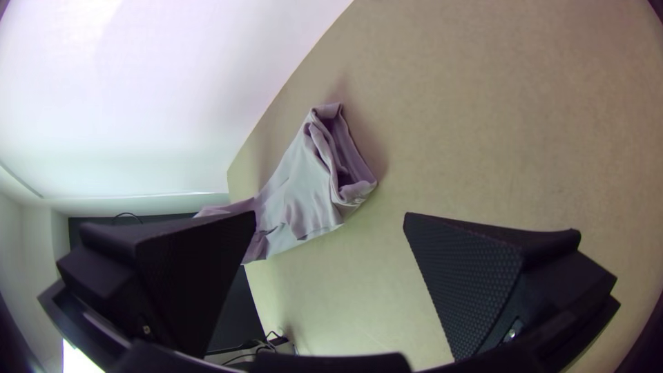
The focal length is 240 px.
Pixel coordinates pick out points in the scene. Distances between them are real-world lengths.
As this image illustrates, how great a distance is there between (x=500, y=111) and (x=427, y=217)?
0.17 metres

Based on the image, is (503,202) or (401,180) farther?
(401,180)

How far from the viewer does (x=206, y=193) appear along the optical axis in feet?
3.98

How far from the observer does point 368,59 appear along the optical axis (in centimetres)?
31.0

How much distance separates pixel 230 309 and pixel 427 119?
1888 millimetres

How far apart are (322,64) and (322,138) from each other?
152mm

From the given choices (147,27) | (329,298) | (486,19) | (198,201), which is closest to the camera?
(486,19)

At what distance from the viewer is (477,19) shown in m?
0.18

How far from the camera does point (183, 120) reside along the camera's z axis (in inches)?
21.78

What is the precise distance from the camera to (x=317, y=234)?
0.41m

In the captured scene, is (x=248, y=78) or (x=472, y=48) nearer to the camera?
(x=472, y=48)

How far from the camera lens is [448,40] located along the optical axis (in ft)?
0.70

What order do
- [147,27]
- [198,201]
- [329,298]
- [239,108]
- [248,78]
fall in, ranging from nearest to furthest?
[147,27], [329,298], [248,78], [239,108], [198,201]

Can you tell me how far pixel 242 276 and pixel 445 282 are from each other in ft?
6.36

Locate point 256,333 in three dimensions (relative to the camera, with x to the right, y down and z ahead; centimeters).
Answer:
(-55.8, 133.7, 136.6)

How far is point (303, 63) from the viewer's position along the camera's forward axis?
1.464 feet

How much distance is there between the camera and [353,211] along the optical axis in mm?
331

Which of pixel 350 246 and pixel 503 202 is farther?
pixel 350 246

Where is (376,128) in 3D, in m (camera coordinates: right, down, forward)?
(0.060, -0.038, 0.305)

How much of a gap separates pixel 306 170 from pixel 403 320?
29.8 centimetres

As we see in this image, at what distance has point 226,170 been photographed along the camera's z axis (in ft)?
3.15

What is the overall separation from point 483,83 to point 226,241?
0.24 meters

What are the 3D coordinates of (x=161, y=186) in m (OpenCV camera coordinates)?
(-0.812, 0.138, 0.931)
